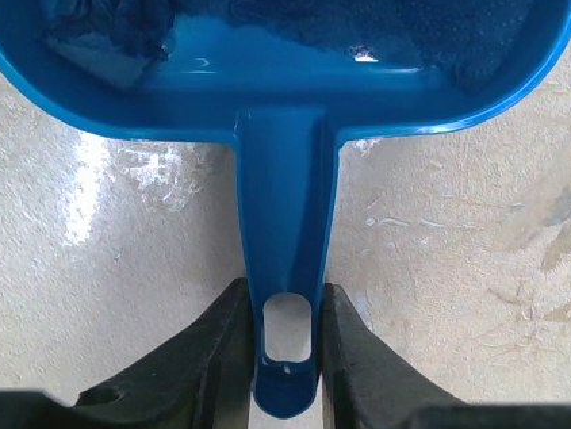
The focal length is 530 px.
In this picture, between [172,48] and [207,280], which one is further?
[207,280]

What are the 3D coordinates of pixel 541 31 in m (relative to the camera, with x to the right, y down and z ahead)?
(0.050, -0.036, 0.099)

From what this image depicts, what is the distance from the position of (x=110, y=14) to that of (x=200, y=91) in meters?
0.023

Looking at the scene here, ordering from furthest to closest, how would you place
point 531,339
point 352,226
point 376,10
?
1. point 531,339
2. point 352,226
3. point 376,10

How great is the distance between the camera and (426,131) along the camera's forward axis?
0.347 ft

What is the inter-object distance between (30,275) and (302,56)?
9.3 centimetres

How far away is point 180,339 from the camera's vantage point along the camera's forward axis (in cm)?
10.2

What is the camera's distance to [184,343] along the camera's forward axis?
99mm

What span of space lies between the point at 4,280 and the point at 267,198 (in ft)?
0.258

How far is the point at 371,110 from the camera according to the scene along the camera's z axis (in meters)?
0.111

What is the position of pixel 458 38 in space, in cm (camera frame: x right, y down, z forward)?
(3.5, -3.6, 10.5)

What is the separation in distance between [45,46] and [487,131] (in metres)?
0.107

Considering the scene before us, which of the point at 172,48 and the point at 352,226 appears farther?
the point at 352,226

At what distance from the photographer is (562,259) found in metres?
0.159

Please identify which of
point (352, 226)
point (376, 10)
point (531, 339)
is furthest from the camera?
point (531, 339)

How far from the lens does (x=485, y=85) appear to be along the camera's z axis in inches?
4.23

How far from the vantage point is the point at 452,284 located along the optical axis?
159 mm

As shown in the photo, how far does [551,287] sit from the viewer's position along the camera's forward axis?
163 millimetres

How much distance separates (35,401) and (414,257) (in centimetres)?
12.8

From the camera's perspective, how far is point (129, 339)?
0.511 feet

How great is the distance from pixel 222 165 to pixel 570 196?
0.101 m

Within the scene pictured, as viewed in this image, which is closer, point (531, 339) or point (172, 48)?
point (172, 48)

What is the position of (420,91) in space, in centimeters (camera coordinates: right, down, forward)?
(2.9, -2.7, 11.3)
